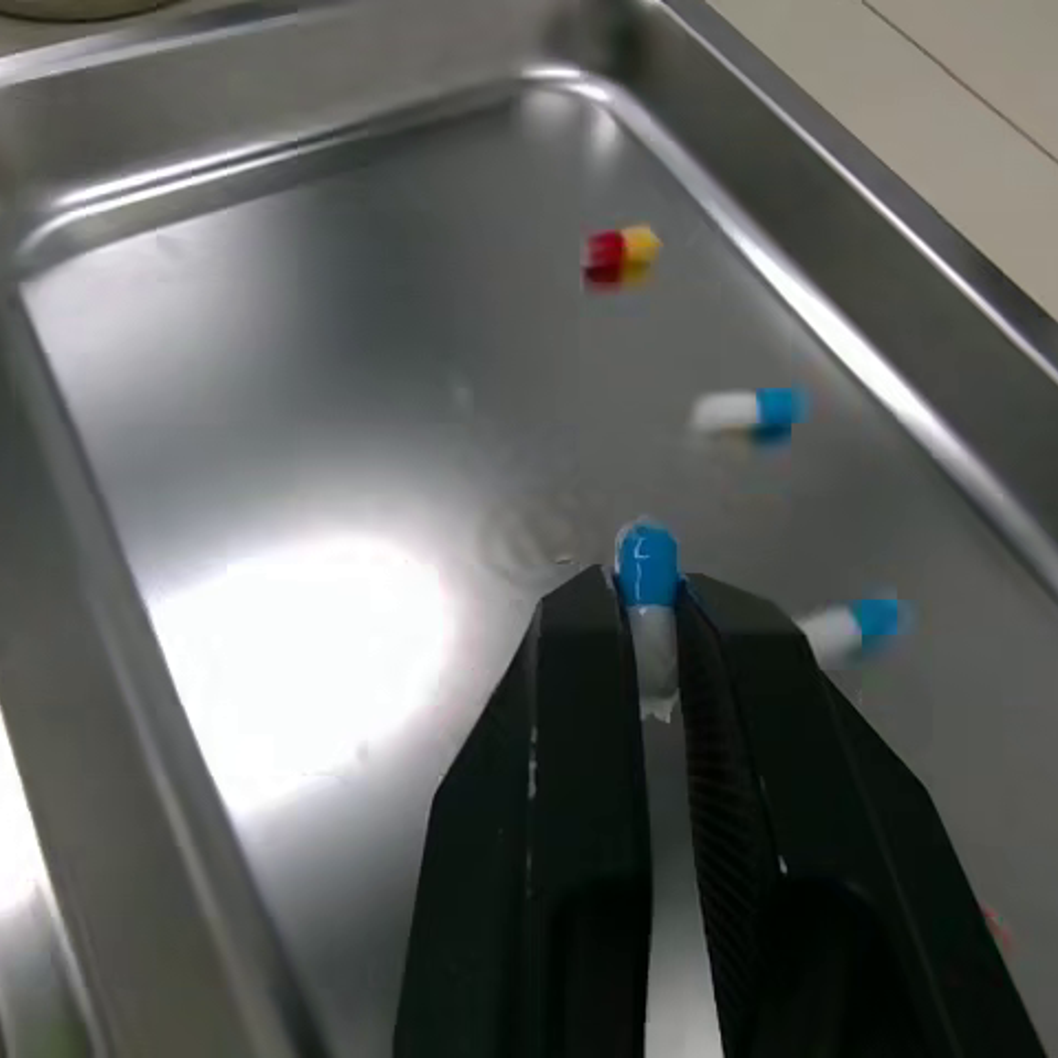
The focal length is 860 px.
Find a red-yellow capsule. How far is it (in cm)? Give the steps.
Position in the image: (620, 254)
Edges: (586, 256), (660, 242)
Apparent size = √((660 − 586)² + (256 − 242)²) = 75 px
Physical size ≈ 2.0 cm
Distance from the camera = focal length × physical size ÷ apparent size = 860 × 2.0 ÷ 75 = 22.9 cm
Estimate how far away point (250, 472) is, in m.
0.18
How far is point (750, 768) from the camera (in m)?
0.07
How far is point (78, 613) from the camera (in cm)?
15.0
